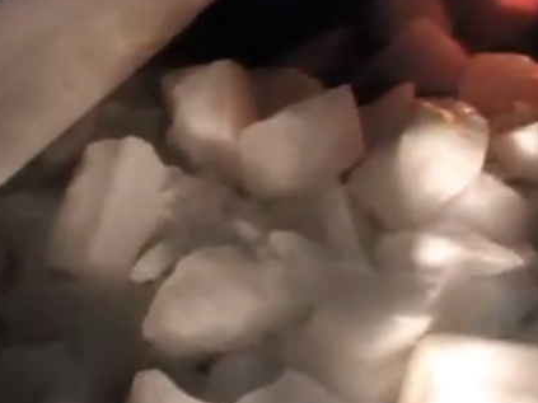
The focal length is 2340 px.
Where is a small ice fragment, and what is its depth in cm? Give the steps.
Pixel: (220, 304)
Edges: (143, 328), (293, 281)
Size in pixels = sqrt((293 - 143)^2 + (328 - 281)^2) = 157 px
True size ≈ 23.9 cm
Distance from the camera = focal length * true size / size in pixels = 2340 * 23.9 / 157 = 356.2 cm
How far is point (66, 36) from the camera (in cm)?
382.1
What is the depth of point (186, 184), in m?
3.75
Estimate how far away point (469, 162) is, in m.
3.77
